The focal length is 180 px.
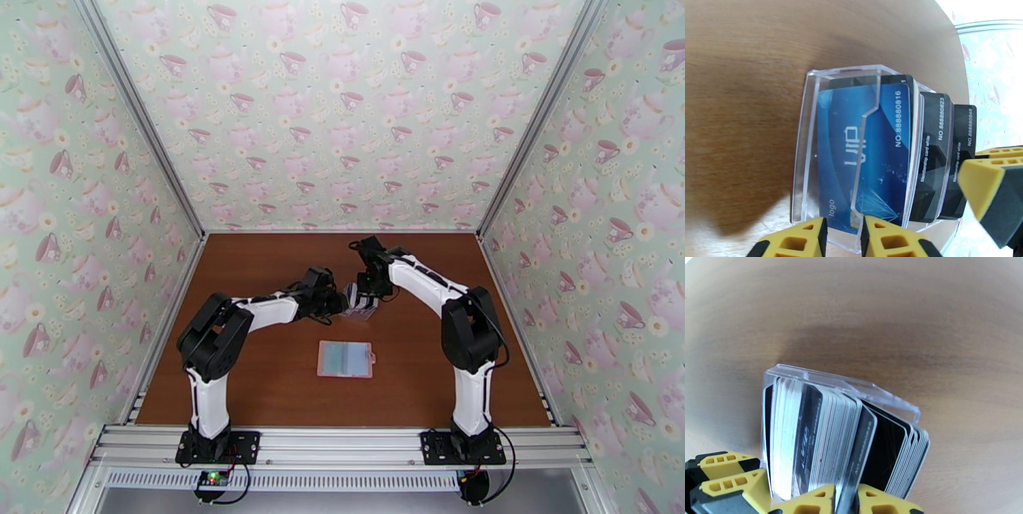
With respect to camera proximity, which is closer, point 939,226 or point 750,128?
point 750,128

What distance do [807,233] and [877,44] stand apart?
0.16 m

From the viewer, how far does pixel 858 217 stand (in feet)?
0.28

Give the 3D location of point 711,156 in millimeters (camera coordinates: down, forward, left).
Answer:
(12, 73, 72)

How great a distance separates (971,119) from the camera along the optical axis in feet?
0.31

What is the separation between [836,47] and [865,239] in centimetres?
12.6

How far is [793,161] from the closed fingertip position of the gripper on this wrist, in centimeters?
4.9

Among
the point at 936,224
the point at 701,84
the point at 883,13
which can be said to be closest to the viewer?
the point at 701,84

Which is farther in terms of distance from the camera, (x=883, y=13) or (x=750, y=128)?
(x=883, y=13)

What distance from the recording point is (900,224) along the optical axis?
0.08m

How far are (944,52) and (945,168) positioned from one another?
0.27 meters

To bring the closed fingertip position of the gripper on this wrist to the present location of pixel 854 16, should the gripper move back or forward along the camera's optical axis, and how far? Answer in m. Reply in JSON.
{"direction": "forward", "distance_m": 0.042}

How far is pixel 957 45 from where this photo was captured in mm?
360

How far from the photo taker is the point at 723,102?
0.252 feet

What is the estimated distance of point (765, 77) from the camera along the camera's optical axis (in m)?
0.09

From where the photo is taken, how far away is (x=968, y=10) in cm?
35.9

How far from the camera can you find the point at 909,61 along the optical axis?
0.598 feet

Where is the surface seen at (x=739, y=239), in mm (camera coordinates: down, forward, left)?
(65, 78, 66)

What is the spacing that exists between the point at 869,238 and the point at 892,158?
38 millimetres

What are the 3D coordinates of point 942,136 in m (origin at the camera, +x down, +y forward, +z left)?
(0.002, 0.095, -0.057)

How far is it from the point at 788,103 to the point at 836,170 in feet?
0.16

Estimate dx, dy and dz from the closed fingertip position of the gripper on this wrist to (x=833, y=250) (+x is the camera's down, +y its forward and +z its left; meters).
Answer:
(0.047, 0.032, 0.013)

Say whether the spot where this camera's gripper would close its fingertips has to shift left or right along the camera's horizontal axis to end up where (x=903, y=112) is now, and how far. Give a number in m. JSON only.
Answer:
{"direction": "right", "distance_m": 0.023}

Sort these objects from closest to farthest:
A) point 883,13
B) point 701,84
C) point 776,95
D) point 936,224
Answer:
1. point 701,84
2. point 776,95
3. point 883,13
4. point 936,224

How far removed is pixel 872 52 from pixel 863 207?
4.90 inches

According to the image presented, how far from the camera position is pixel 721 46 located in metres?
0.07
